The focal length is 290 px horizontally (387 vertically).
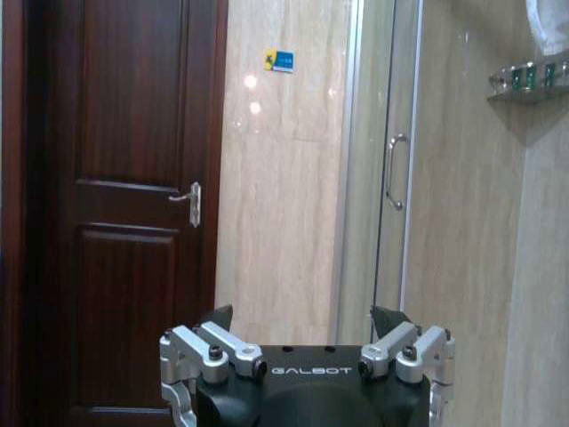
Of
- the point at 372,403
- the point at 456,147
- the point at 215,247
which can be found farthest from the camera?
the point at 456,147

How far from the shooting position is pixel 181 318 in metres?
1.293

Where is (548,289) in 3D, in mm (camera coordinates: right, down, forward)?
(1053, 223, 1172)

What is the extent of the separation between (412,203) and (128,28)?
1.354 metres

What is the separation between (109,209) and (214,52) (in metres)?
0.674

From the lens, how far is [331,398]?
116 mm

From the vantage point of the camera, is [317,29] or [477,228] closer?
[317,29]

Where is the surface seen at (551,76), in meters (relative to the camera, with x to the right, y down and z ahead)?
(1.061, -0.422, 1.174)

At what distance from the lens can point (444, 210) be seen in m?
1.307

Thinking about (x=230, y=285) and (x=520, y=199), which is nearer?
(x=230, y=285)

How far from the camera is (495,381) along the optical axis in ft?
4.436

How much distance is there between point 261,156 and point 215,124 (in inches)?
8.18

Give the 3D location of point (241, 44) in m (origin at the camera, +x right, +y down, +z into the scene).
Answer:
(-0.192, -0.527, 1.190)

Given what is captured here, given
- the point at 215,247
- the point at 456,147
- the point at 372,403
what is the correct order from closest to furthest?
the point at 372,403 < the point at 215,247 < the point at 456,147

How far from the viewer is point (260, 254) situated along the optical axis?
4.005 ft

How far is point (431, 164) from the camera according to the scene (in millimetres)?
1293

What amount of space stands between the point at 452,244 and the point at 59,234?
1724mm

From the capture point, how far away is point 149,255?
1.273m

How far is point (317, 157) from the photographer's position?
1.234m

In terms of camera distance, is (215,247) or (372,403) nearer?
(372,403)

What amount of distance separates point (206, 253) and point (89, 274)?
541mm

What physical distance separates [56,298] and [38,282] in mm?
81

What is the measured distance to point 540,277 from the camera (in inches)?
47.55
